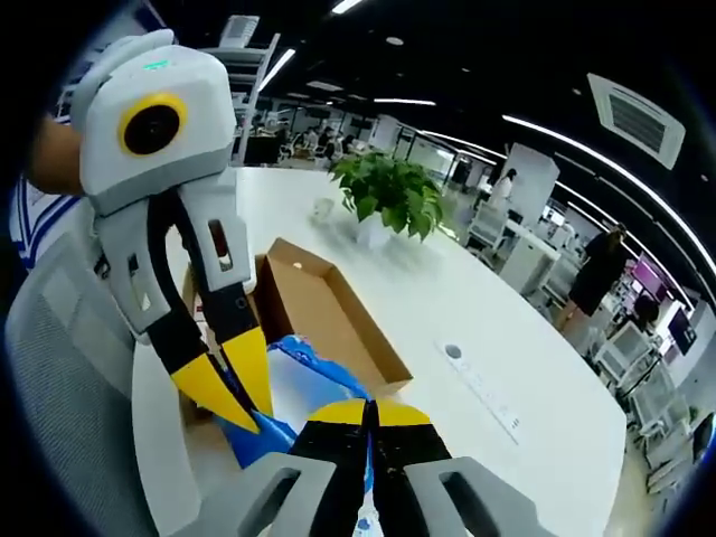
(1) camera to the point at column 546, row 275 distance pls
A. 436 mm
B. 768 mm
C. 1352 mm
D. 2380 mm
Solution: D
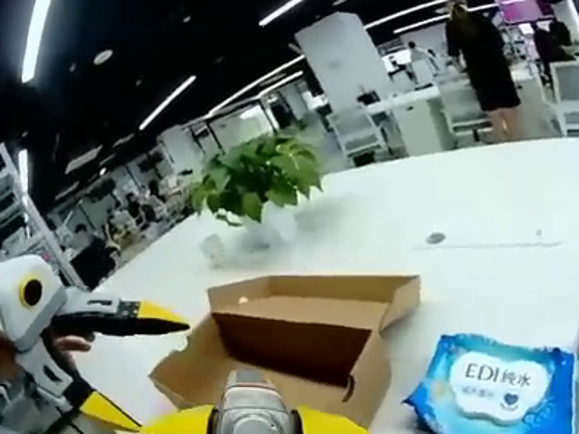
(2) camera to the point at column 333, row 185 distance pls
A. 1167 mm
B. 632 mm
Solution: A
